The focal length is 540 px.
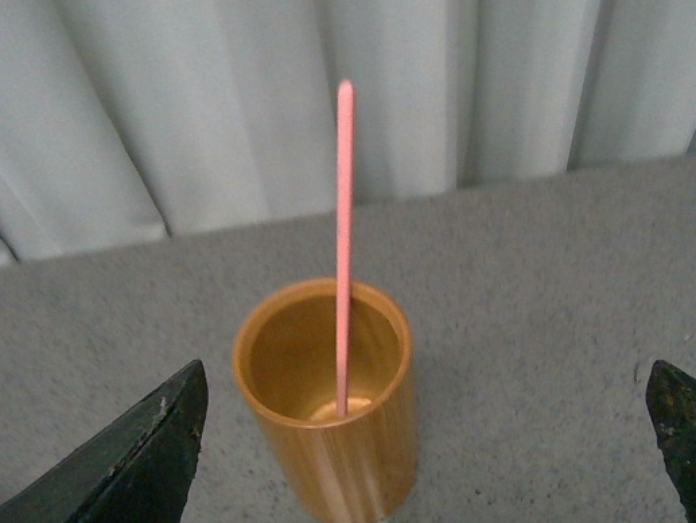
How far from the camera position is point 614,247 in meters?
0.440

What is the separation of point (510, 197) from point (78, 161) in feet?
1.228

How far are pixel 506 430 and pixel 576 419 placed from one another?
0.152 feet

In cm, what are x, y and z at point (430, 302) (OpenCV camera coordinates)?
(6.5, 3.2, 42.1)

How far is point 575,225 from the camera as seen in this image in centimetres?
46.3

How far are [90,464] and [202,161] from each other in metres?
0.423

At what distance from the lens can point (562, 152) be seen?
20.09 inches

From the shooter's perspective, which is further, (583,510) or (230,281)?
(230,281)

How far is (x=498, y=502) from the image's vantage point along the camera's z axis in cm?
31.0

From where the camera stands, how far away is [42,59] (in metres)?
0.377

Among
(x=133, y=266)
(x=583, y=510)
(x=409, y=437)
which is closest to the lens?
(x=409, y=437)

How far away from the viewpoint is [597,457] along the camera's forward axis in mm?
321

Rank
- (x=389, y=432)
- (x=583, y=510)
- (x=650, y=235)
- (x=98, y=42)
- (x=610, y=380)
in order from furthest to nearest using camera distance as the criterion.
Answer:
(x=650, y=235) → (x=98, y=42) → (x=610, y=380) → (x=583, y=510) → (x=389, y=432)

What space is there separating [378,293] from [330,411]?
120 mm

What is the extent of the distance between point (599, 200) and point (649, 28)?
0.159 metres

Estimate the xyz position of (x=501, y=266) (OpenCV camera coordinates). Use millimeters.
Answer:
(127, 4, 439)

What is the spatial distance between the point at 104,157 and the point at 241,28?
16.0 cm

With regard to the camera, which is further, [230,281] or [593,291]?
[230,281]

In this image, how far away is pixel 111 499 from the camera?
0.072m

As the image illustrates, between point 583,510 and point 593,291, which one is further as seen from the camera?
point 593,291

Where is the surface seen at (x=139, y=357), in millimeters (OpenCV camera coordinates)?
(-159, 73, 416)

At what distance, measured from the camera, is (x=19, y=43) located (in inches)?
14.34

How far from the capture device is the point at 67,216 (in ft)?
1.559
